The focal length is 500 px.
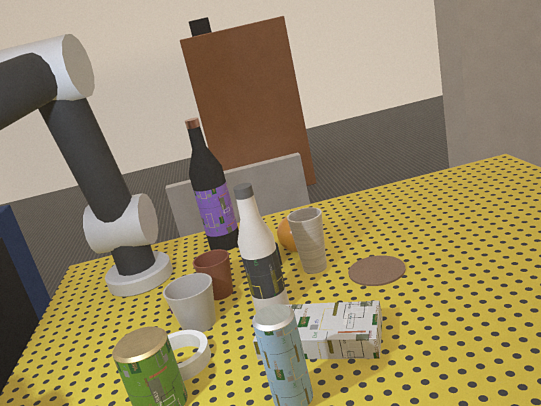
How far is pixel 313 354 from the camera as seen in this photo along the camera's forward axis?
0.717 m

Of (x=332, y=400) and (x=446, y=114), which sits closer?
(x=332, y=400)

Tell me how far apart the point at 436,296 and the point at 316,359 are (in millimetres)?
229

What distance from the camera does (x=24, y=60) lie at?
2.496 feet

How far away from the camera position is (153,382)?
0.643 meters

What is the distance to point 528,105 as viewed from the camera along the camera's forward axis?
1.683 metres

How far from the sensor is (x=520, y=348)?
653 millimetres

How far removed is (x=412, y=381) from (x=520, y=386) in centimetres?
12.5

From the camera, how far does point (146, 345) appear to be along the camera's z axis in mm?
649

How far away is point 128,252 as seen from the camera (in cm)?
101.8

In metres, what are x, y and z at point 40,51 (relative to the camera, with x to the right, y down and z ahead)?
(-0.370, -0.243, 0.799)

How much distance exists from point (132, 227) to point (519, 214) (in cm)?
77.0

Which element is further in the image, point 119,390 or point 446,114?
point 446,114

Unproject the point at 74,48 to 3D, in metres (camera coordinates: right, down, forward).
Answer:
(-0.330, -0.260, 0.837)

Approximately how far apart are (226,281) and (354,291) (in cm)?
23.6

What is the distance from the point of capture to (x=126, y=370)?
63.5cm

